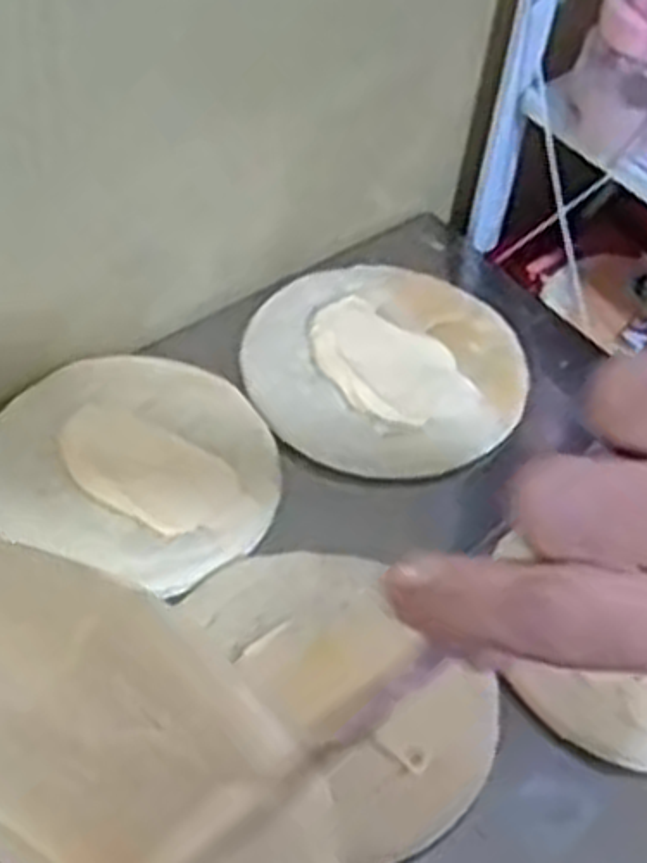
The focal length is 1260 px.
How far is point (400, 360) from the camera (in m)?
0.912
